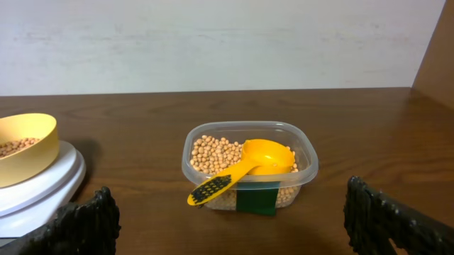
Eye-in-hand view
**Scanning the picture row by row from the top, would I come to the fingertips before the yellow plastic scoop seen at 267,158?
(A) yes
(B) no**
B

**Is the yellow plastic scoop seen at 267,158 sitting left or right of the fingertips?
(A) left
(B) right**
B

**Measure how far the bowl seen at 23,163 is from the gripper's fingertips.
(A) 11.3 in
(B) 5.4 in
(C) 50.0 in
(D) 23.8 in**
A

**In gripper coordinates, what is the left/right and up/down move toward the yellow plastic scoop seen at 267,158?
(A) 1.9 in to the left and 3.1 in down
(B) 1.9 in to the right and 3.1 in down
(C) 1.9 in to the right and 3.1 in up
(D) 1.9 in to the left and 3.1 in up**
B

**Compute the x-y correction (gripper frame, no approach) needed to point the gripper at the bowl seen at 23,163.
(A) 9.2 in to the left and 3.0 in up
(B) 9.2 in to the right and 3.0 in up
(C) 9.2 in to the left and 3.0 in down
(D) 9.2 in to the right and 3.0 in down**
C

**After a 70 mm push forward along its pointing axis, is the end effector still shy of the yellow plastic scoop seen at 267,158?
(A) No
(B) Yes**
B

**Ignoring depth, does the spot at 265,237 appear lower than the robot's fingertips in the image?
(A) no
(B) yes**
B

